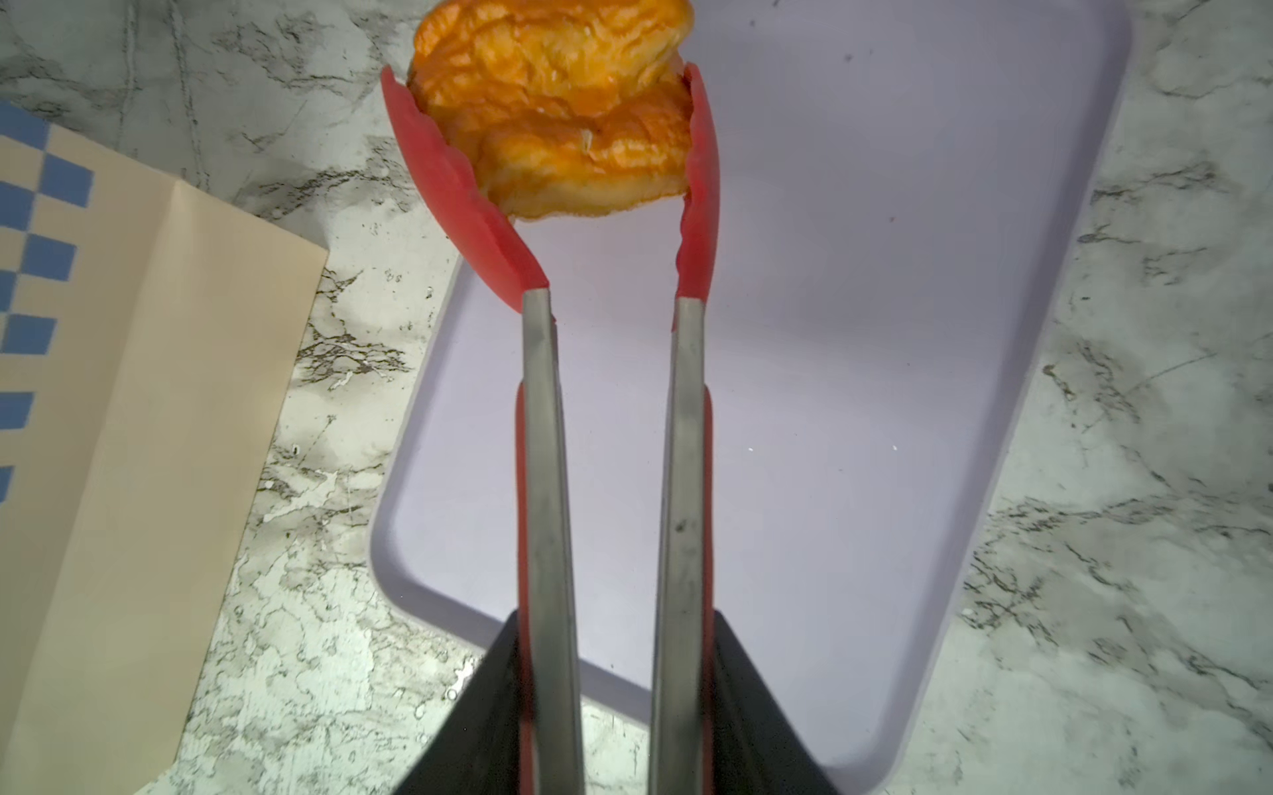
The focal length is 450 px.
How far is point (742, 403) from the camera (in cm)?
22.1
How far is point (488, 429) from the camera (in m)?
0.23
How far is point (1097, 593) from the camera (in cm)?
20.6
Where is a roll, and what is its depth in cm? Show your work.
Pixel: (557, 103)
Opposite edges: (422, 110), (691, 110)
Span in pixels = 691 - 422 = 269 px
Real span: about 7.6 cm
Depth = focal length * real span / span in pixels = 450 * 7.6 / 269 = 12.7 cm
